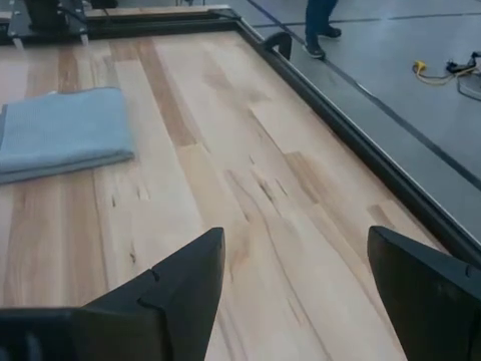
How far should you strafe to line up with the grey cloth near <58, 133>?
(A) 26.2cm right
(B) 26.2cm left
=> (B)
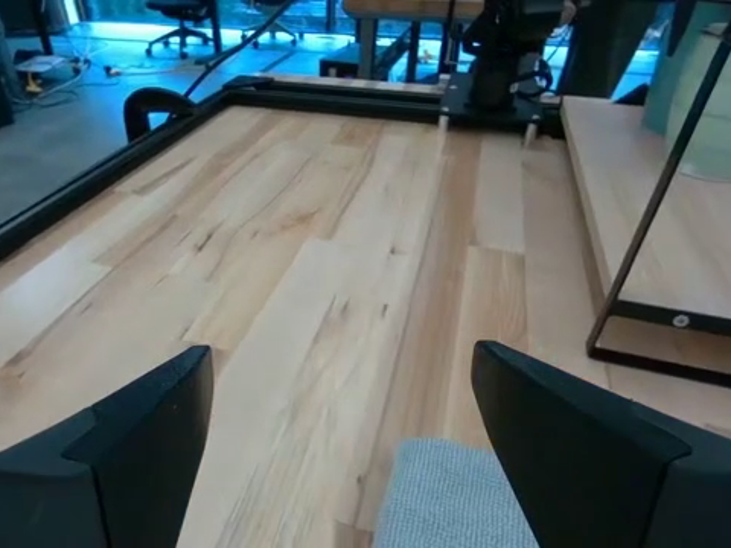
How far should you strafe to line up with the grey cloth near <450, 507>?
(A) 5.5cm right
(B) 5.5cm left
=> (A)
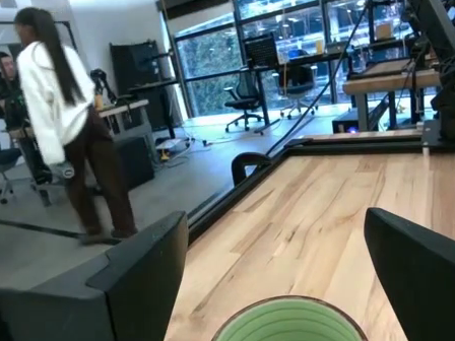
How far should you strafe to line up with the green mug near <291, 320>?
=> 2.0cm right.
